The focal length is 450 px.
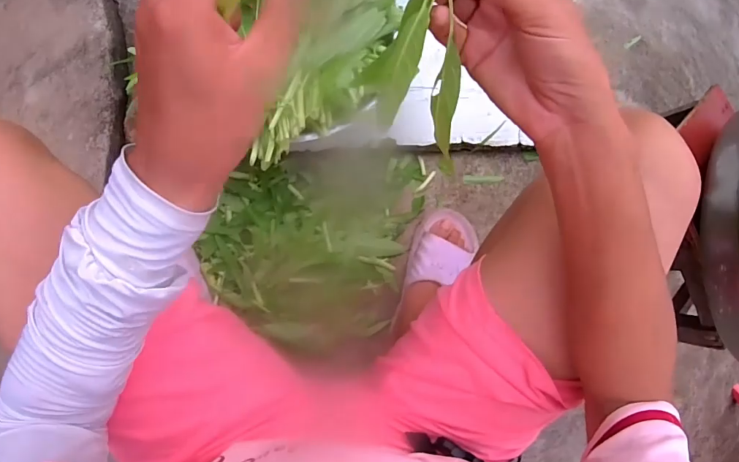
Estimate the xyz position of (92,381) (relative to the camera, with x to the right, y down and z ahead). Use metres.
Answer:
(-0.152, 0.082, 0.202)

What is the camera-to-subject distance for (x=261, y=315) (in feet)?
2.005

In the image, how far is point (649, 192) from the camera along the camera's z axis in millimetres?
276

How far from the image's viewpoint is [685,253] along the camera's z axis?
1.515ft

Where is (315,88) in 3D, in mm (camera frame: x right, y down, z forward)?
(-61, -167, 502)

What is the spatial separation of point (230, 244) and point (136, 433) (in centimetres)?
32.4

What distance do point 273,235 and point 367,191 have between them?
0.479ft

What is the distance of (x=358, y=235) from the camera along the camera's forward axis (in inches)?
24.71

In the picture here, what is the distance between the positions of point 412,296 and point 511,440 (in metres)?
0.292

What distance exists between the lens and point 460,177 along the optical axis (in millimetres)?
666

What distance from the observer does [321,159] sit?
632 mm

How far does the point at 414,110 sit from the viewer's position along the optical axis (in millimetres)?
629

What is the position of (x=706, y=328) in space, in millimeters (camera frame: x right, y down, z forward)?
(492, 132, 500)

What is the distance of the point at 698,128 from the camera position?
0.422m

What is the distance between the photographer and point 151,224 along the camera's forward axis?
0.188 m
